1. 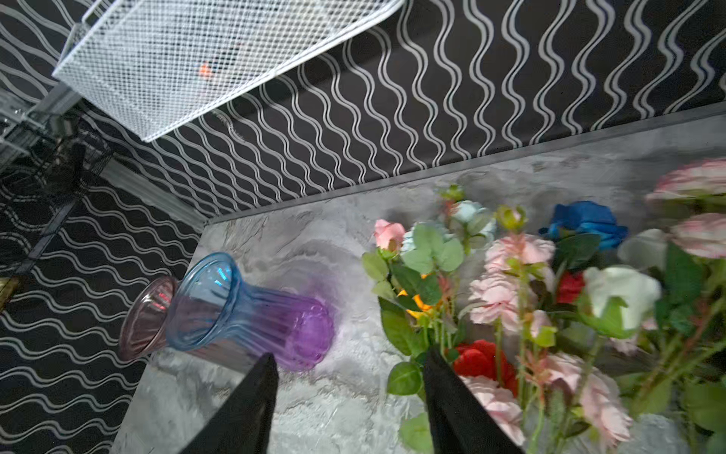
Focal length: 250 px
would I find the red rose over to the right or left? Right.
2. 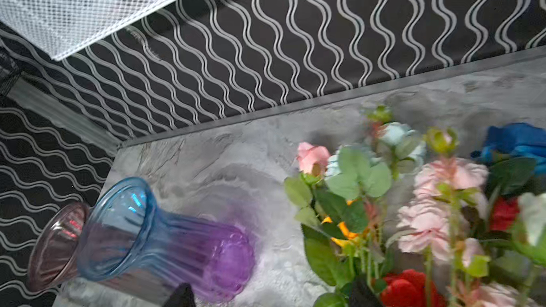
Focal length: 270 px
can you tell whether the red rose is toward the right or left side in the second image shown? Right.
